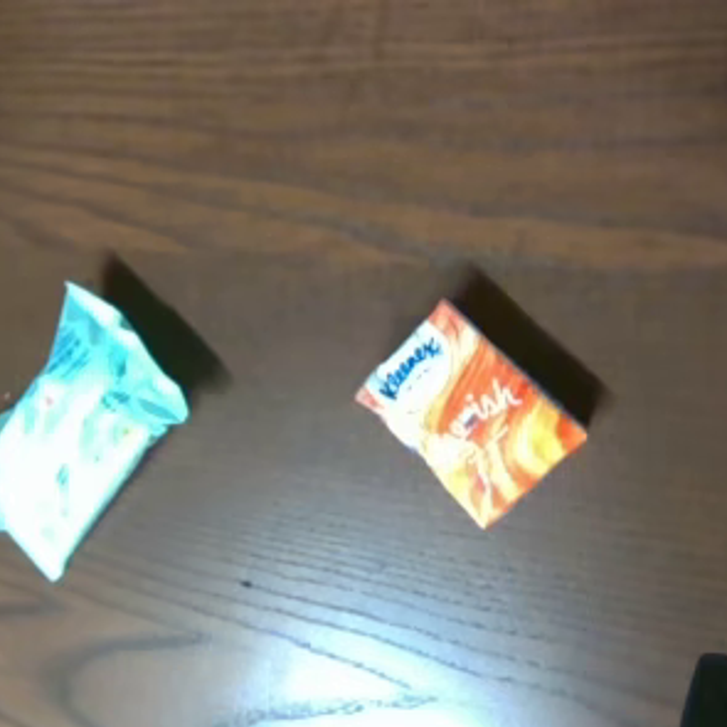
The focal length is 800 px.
What's the minimum gripper opening that fits around the small orange tissue pack at (464, 407)? 4.7 centimeters
In this picture, how far from the camera is the pale white-green packet at (50, 457)? 36.8 centimeters
what's the real distance the small orange tissue pack at (464, 407) to the pale white-green packet at (50, 457) 18.8 centimeters
How big is the small orange tissue pack at (464, 407) along its longest side? 6.9 centimeters
